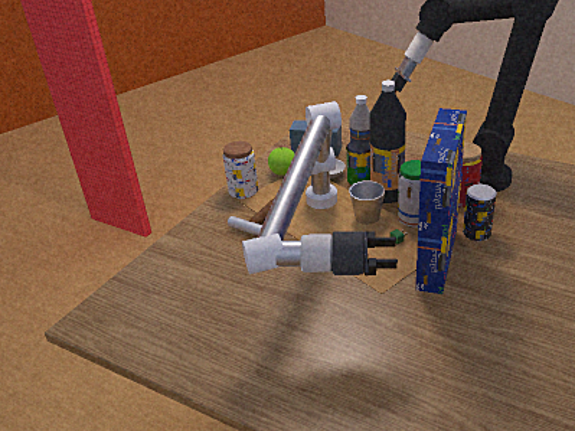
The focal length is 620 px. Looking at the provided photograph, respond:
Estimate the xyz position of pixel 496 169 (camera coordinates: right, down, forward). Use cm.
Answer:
(53.9, -11.9, 157.3)

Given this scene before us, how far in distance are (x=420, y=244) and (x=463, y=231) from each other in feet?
0.845

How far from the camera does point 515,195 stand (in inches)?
61.79

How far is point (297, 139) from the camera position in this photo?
1804mm

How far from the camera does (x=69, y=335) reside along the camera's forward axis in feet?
4.275

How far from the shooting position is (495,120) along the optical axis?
1.496 metres

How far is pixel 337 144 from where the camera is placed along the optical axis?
1.782 m

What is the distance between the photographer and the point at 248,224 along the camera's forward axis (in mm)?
1518

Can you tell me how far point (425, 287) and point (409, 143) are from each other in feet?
2.146

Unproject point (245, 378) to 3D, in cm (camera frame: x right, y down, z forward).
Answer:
(-7.6, 30.0, 116.4)

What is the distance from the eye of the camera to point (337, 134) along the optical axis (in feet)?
5.805

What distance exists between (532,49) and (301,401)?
92.0 cm

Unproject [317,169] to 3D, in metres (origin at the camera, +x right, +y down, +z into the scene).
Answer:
(0.075, -0.113, 1.526)

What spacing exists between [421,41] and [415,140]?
360 millimetres

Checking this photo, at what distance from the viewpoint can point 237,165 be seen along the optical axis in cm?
159.4

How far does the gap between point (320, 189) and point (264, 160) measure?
30.7cm

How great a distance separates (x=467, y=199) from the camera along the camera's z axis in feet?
4.555
